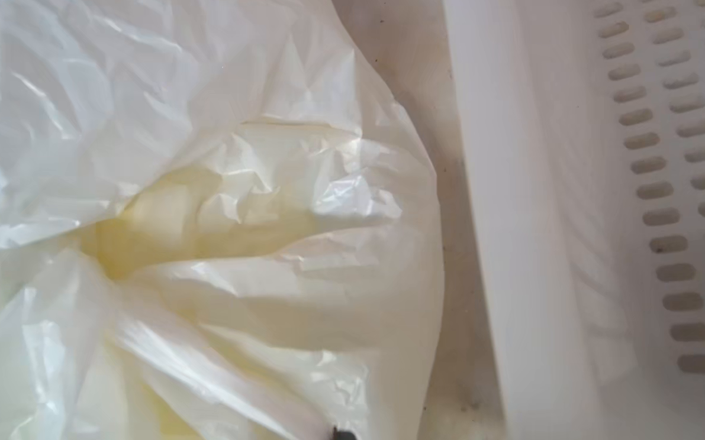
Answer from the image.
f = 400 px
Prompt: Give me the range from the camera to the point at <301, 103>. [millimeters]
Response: The distance from the camera to the point at <301, 103> is 128 mm.

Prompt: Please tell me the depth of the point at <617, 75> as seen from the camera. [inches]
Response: The point at <617, 75> lies at roughly 7.0 in from the camera.

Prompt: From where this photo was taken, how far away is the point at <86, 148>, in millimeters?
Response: Along the camera's viewing axis, the point at <86, 148> is 95 mm out.

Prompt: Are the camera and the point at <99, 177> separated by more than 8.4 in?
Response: no

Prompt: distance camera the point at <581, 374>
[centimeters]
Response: Seen from the camera, the point at <581, 374> lies at a depth of 6.8 cm.

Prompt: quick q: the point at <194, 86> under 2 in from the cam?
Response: no

